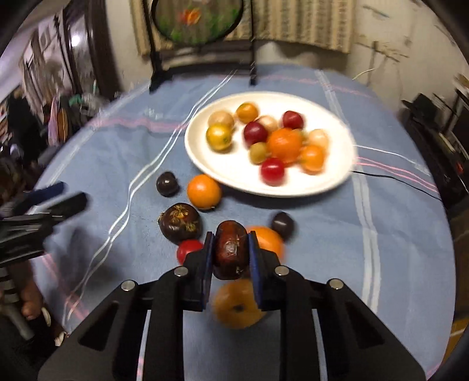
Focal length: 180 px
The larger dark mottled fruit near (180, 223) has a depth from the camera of 17.1 cm.
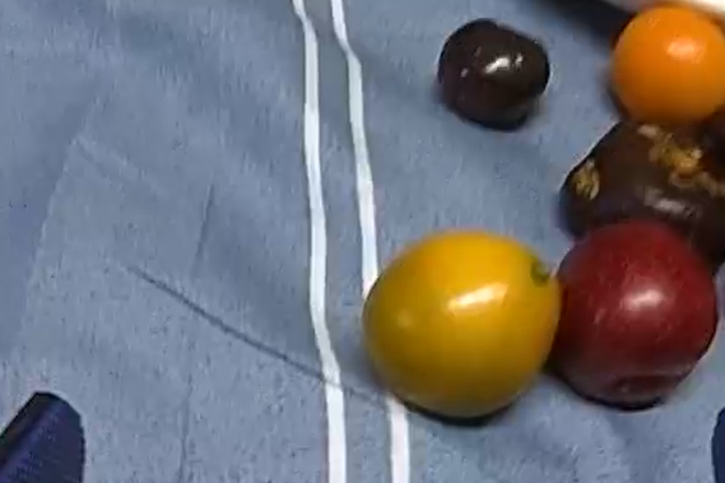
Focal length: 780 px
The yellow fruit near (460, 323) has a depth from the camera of 14.6 cm.
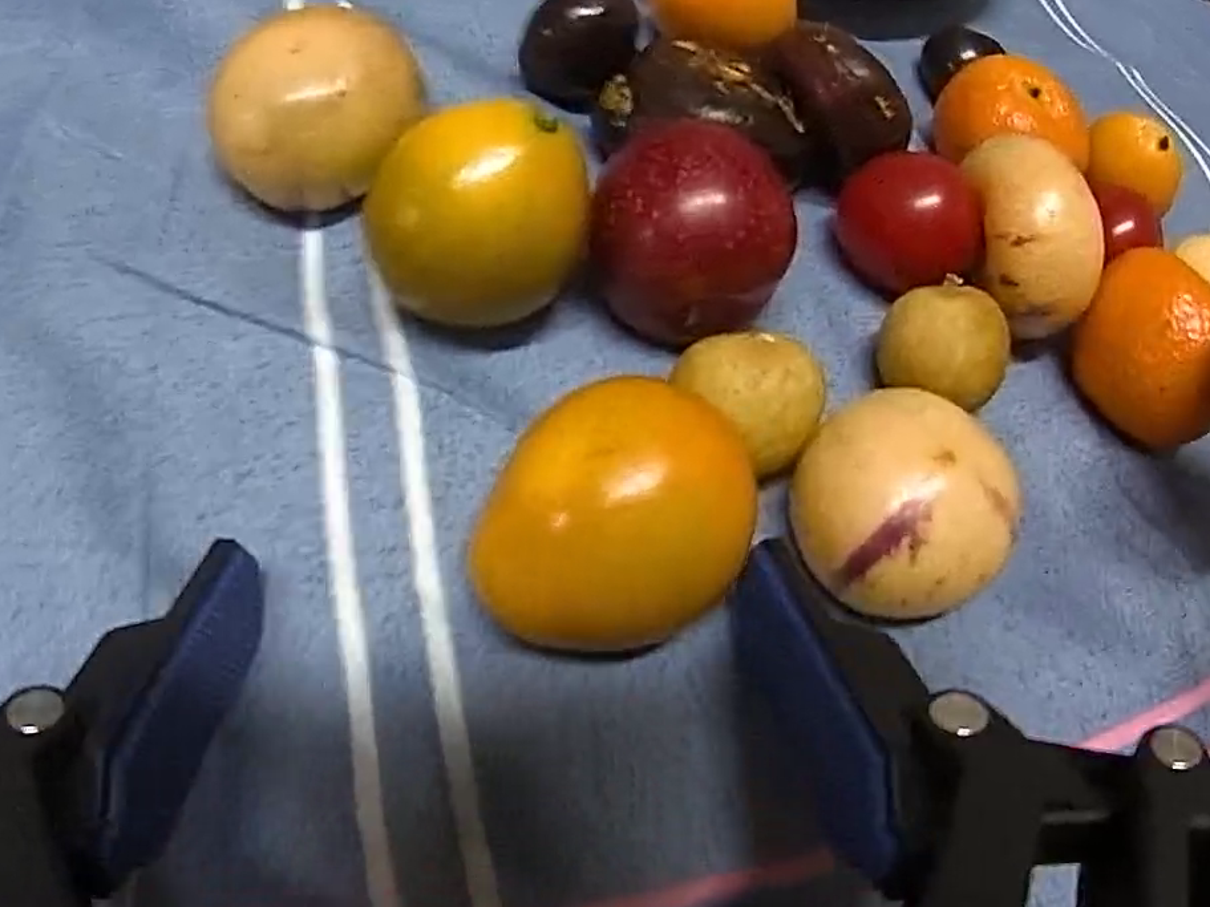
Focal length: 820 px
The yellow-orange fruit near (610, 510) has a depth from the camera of 10.0 cm.
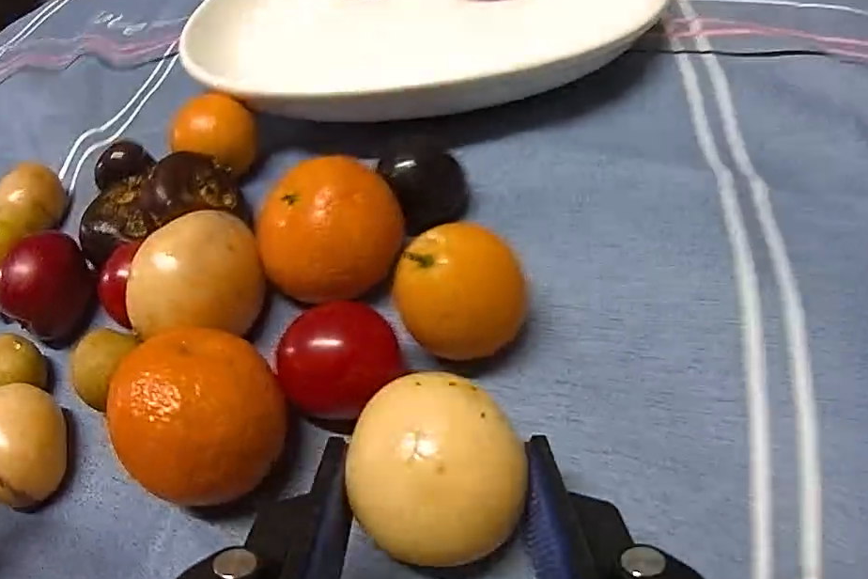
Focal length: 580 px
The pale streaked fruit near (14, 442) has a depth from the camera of 13.0 cm.
